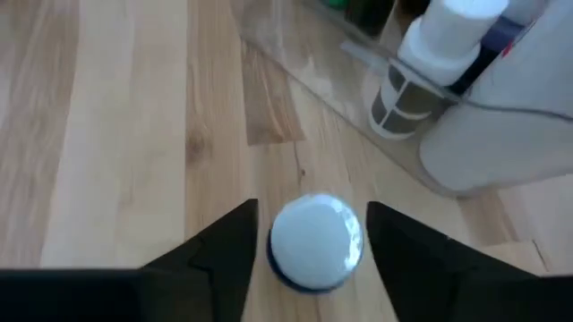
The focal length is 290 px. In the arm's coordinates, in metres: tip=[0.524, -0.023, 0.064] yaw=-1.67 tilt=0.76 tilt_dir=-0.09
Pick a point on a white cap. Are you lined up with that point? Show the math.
White cap: at (317, 238)
Where the gripper would land if lowered vertically: (315, 211)
Gap right in the image: about -0.002 m
Gap up in the image: about -0.013 m
Image right, in the arm's axes = (cos(yaw), sin(yaw)) = (cos(-1.67), sin(-1.67)) = (-0.099, -0.995)
Image up, in the arm's axes = (-sin(yaw), cos(yaw)) = (0.995, -0.099)
Move = gap right * image right + gap up * image up = -0.002 * (-0.099, -0.995) + (-0.013) * (0.995, -0.099) = (-0.013, 0.003) m
New position = tip + move = (0.524, -0.023) + (-0.013, 0.003) = (0.511, -0.020) m
Distance to move = sqrt((-0.013)^2 + 0.003^2) = 0.013 m
Lined up (within 0.02 m)? 0.013 < 0.02, so yes
